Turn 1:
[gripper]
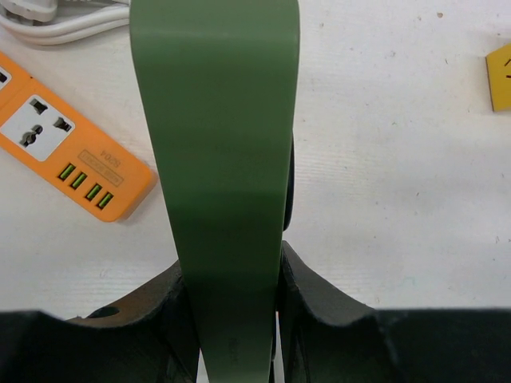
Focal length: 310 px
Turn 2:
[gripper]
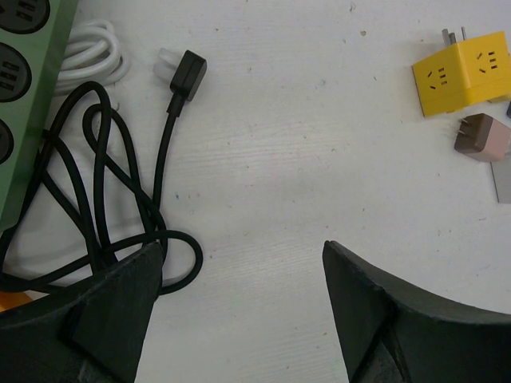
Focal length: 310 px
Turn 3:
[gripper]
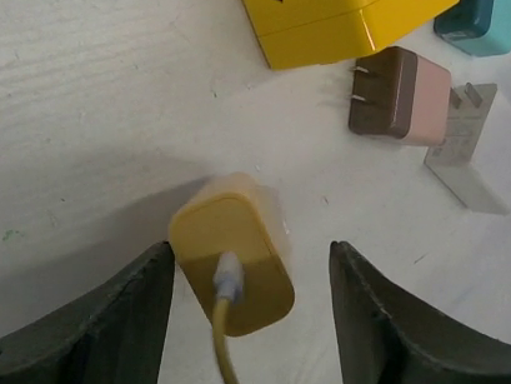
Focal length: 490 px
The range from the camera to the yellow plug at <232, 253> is 5.4 in.
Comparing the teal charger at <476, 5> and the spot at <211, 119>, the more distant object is the teal charger at <476, 5>.
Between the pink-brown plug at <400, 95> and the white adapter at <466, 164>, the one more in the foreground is the pink-brown plug.
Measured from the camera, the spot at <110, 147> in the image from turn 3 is 6.6 in away.
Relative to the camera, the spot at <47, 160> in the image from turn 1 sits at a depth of 8.1 in.
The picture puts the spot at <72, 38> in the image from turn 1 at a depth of 9.1 in.
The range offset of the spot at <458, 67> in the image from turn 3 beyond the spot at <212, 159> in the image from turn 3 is 3.4 in.
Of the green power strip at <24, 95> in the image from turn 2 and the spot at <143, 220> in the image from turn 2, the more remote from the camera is the spot at <143, 220> in the image from turn 2.
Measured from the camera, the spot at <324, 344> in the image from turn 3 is 9.3 in away.
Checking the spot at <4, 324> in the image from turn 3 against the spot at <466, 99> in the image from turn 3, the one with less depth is the spot at <4, 324> in the image from turn 3.
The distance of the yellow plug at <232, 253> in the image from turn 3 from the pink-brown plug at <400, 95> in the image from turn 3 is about 4.7 in.
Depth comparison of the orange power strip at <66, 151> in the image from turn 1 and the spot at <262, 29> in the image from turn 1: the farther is the orange power strip at <66, 151> in the image from turn 1.
